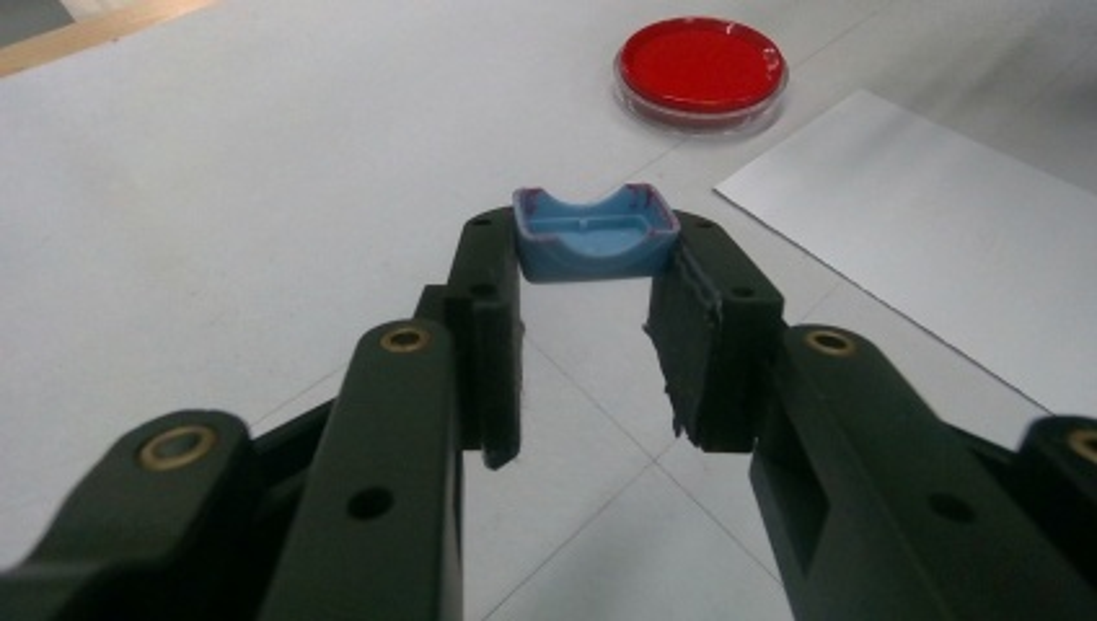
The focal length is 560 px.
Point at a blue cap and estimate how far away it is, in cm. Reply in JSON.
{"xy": [596, 234], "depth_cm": 11.2}
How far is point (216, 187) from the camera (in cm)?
24.4
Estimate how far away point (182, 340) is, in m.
0.20
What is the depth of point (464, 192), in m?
0.23
